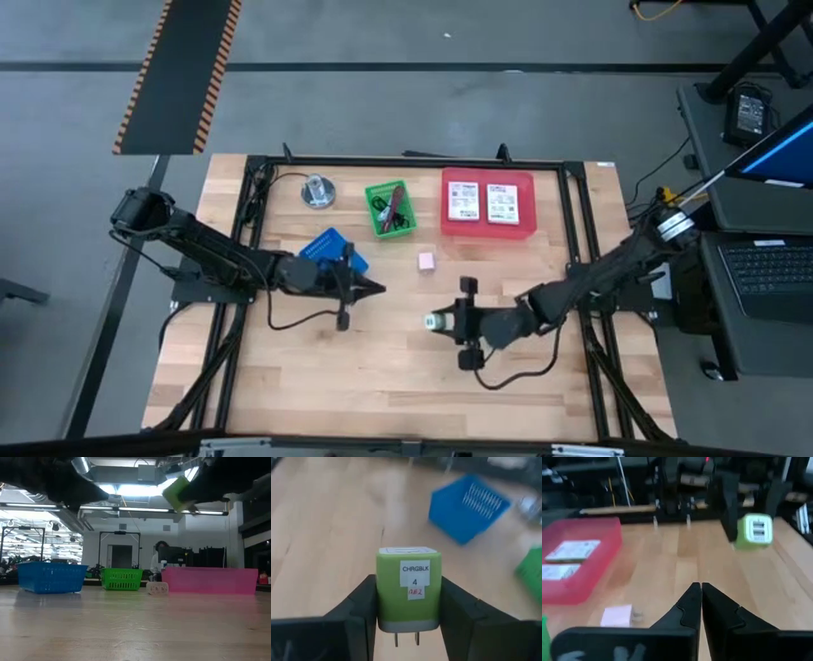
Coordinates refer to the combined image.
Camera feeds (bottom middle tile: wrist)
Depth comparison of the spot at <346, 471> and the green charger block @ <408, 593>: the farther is the spot at <346, 471>.
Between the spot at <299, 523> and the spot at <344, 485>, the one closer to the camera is the spot at <299, 523>.
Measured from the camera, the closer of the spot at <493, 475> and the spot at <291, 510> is the spot at <291, 510>.
